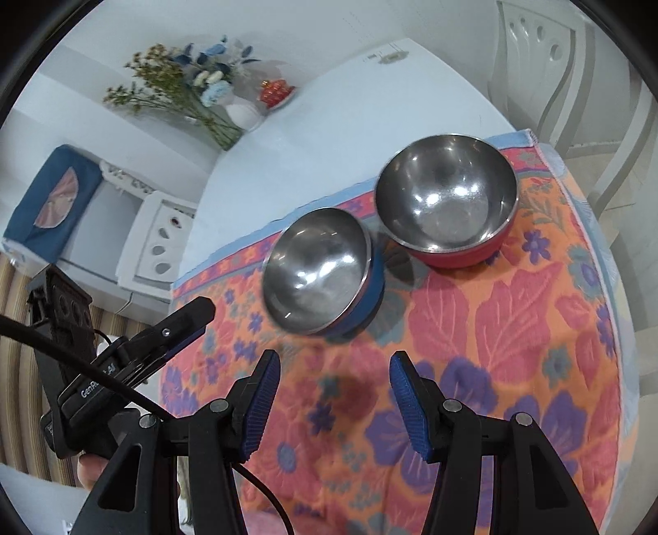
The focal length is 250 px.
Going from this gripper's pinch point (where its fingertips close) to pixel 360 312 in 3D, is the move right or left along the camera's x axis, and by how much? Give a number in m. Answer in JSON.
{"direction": "right", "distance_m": 0.022}

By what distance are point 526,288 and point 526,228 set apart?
57mm

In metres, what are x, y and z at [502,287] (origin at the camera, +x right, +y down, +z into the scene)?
(0.141, -0.004, 0.175)

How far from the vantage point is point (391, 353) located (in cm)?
21.6

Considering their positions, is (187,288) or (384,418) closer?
(384,418)

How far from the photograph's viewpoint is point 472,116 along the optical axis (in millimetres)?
246

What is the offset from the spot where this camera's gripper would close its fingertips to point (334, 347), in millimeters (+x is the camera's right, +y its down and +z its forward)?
(3, 19, 121)

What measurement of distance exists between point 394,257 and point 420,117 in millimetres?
244

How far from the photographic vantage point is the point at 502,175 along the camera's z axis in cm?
14.5

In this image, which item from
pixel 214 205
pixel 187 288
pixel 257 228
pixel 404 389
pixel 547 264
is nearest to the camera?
pixel 404 389

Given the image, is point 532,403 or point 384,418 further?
point 384,418

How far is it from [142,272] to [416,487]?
79.8 centimetres

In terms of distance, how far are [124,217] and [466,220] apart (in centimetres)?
136.1

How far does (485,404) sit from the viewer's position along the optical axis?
0.15 meters

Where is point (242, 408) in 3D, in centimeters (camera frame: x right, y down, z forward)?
(-3.0, 3.9, 7.6)

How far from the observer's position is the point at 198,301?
0.502 ft

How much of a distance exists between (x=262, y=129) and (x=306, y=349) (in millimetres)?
679

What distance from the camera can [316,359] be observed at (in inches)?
10.13

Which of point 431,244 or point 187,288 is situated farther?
point 187,288

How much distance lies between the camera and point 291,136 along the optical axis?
1.615 feet

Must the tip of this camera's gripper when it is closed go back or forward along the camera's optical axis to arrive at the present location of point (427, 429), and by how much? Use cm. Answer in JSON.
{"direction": "back", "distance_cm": 6.2}

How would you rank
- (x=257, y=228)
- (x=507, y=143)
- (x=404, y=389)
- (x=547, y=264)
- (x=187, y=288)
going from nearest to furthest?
1. (x=404, y=389)
2. (x=547, y=264)
3. (x=507, y=143)
4. (x=257, y=228)
5. (x=187, y=288)

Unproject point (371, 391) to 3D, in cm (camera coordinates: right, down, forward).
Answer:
(3.6, 8.9, 21.3)

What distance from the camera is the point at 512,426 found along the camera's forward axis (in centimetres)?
5.8

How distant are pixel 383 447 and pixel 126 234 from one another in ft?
4.33

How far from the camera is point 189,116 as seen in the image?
591 millimetres

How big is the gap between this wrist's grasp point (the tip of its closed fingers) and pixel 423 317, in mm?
113
